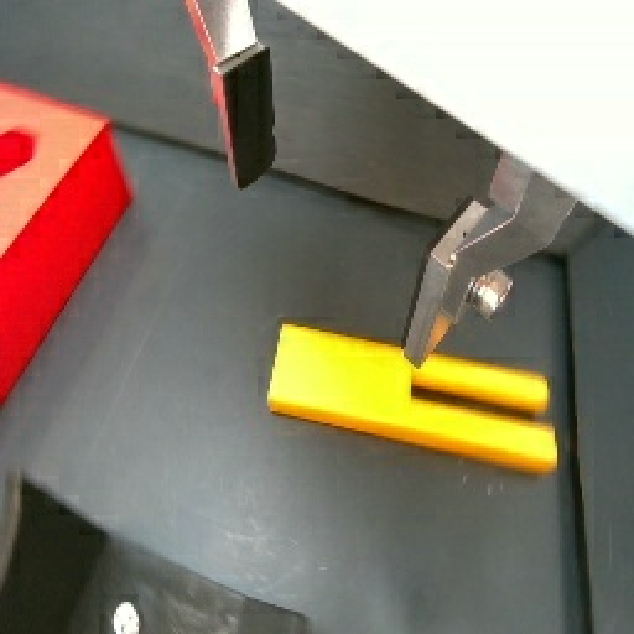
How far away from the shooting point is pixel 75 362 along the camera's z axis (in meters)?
0.230

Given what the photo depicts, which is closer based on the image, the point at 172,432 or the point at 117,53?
the point at 172,432

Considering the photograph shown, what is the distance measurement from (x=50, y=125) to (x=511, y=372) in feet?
0.996

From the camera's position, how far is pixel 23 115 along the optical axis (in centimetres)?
25.0

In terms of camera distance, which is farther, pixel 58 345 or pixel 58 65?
pixel 58 65

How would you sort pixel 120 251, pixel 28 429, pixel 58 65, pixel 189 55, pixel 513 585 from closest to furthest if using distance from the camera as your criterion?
pixel 513 585
pixel 28 429
pixel 120 251
pixel 189 55
pixel 58 65

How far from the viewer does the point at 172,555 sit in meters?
0.186

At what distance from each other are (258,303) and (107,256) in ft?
0.363

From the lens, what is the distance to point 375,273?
0.261 m

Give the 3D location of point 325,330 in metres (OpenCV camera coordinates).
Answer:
(0.010, 0.006, 0.242)

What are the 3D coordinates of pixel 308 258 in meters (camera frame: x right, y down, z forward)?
(-0.001, -0.030, 0.266)

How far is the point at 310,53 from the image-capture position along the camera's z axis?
0.890 ft

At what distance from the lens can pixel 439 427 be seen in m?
0.199

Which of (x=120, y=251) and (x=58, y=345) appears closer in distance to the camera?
(x=58, y=345)

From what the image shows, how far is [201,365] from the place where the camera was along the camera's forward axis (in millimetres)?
230

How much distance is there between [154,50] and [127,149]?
0.203ft

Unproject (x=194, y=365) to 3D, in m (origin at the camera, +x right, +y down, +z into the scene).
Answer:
(-0.069, 0.022, 0.230)

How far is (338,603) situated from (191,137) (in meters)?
0.263

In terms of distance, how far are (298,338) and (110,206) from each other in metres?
0.156

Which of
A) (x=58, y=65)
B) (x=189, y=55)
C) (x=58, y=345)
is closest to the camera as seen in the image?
(x=58, y=345)

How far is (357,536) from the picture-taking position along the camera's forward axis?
191 mm

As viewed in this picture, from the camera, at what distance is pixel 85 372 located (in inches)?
8.94

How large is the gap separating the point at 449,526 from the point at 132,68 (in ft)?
1.082
